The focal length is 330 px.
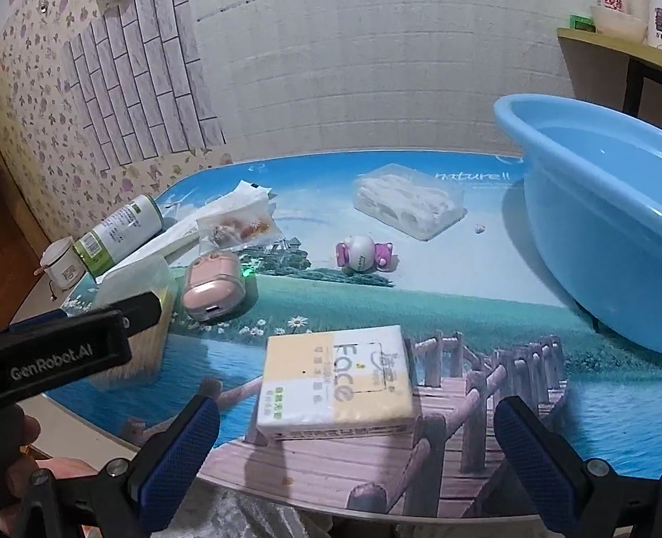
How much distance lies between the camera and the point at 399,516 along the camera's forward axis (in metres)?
0.10

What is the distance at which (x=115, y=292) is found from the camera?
19.1 cm

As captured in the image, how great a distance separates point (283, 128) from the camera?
2.745ft

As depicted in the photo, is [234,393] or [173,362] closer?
[234,393]

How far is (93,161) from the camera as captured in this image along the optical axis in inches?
41.00

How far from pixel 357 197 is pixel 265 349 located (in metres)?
0.15

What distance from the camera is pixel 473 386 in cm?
13.4

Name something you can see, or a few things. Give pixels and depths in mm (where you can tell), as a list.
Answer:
- clear blister pack (409,199)
- table (461,308): 172 mm
- pink toy (363,254): 194 mm
- blue basin (638,234)

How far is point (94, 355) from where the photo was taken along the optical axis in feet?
0.34

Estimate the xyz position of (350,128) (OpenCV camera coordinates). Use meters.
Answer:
(0.045, -0.368, 0.793)

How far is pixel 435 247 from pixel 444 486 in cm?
15.6

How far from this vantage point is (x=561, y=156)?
0.10 metres

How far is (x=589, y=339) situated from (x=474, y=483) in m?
0.11

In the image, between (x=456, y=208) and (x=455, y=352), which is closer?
(x=455, y=352)

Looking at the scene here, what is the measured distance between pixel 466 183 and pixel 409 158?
0.273ft

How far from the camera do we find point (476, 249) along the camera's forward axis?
0.21 m

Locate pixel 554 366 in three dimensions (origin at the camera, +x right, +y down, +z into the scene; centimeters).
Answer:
(11.3, 4.7, 13.1)
